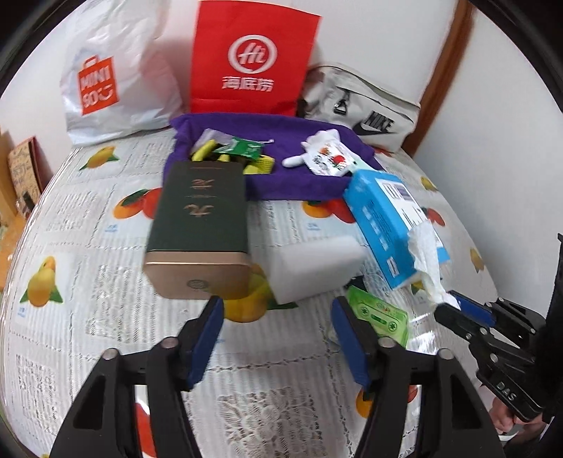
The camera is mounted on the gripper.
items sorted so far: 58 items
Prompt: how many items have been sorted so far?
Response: 58 items have been sorted so far.

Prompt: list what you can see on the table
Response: There's a dark box, a white object, a blue and white box, a green packet, a purple item with small things on it, and some red and white bags.

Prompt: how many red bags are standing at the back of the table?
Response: just one

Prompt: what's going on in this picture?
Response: A black gripper is holding something white over a table with a fruit-print cover, with boxes, bags and a purple cloth or container on it.

Prompt: What's the z-distance of the point seen at (317, 148) from the camera? Answer in millimetres. Just the number.
Response: 316

